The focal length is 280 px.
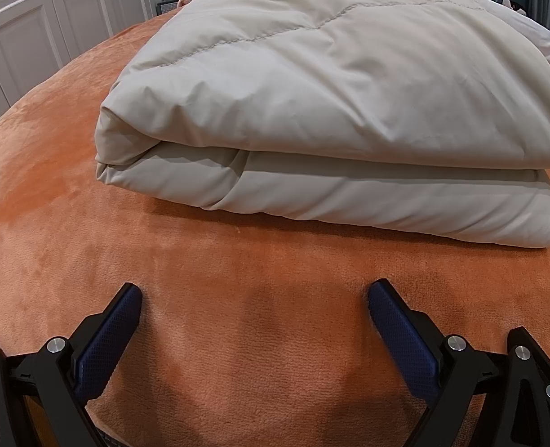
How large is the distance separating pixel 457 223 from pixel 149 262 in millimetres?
131

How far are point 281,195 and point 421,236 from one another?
75 mm

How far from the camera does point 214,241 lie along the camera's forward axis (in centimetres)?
12.4

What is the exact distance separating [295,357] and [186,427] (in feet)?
0.16

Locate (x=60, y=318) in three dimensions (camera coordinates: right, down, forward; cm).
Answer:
(-9.8, 4.6, 9.6)

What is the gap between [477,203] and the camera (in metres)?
0.08

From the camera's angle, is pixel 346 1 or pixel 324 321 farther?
pixel 324 321

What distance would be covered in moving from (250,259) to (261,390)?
5.4cm

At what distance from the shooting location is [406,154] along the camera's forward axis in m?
0.07

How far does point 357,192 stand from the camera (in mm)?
91

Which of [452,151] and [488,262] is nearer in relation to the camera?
[452,151]

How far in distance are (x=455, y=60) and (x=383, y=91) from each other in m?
0.03

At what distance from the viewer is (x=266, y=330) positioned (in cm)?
9.9

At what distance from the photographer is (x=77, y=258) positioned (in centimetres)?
11.5

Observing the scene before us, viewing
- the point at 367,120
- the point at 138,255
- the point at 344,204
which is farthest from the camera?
the point at 138,255

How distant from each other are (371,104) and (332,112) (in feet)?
0.04

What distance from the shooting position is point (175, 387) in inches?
3.32

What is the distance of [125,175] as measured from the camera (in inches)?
3.89

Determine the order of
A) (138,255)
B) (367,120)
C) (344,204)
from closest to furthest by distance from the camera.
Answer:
(367,120) → (344,204) → (138,255)

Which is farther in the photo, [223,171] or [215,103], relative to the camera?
[223,171]

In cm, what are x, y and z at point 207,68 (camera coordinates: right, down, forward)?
(-2.0, -4.8, 7.5)

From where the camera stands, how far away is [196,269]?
0.12m

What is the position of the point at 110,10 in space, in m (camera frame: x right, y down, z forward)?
(-0.858, -1.134, 0.966)
